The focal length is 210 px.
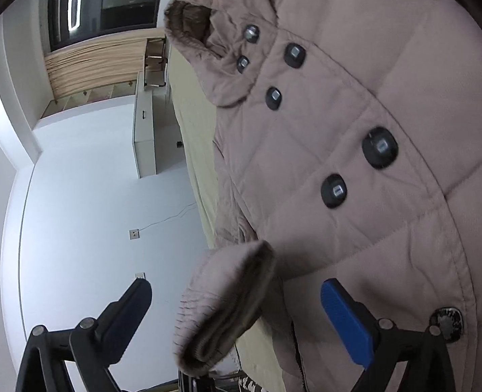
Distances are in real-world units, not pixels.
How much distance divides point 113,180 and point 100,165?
26.4 centimetres

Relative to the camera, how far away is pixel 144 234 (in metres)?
1.54

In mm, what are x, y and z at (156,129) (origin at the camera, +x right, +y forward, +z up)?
(-954, 2150, 782)

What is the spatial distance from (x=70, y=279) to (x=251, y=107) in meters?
1.84

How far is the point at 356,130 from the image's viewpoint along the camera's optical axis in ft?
0.34

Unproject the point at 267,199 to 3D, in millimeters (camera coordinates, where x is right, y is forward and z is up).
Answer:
(26, 203, -4)

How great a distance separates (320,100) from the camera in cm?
12.4

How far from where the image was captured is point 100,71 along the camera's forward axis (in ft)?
5.97

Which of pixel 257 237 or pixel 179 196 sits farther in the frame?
pixel 179 196

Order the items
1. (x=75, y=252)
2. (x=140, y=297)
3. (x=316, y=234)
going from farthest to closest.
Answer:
1. (x=75, y=252)
2. (x=316, y=234)
3. (x=140, y=297)

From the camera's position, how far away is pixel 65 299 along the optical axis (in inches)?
41.52

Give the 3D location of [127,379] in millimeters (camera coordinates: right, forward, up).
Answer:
(-857, 907, -1336)

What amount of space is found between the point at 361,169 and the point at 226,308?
13.9 cm

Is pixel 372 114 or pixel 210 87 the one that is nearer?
pixel 372 114

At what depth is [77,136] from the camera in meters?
1.74

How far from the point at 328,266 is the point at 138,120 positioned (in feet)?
6.15

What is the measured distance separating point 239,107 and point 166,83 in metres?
2.06

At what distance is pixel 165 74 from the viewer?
1792 mm

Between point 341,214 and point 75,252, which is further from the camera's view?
point 75,252

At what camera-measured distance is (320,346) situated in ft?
0.43

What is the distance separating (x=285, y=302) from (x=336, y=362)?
0.266 ft

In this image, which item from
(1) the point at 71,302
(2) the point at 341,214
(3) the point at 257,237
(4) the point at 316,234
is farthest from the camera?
(1) the point at 71,302

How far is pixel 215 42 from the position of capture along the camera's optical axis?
24.1cm
